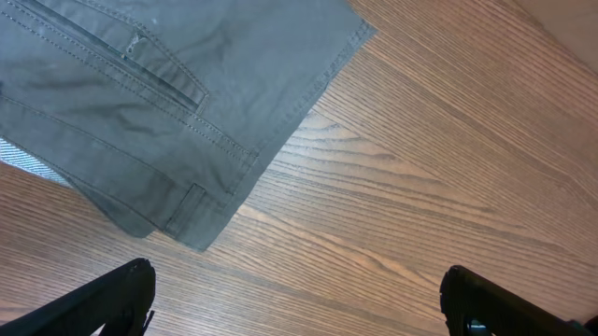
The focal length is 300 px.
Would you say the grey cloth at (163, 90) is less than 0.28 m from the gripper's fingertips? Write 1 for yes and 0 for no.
1
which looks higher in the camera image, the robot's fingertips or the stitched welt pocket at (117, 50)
The stitched welt pocket at (117, 50)
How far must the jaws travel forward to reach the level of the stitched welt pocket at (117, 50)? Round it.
About 16 cm
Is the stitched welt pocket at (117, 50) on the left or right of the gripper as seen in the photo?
Left
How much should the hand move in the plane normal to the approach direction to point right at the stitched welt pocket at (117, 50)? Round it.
13 cm to the left, then 5 cm up
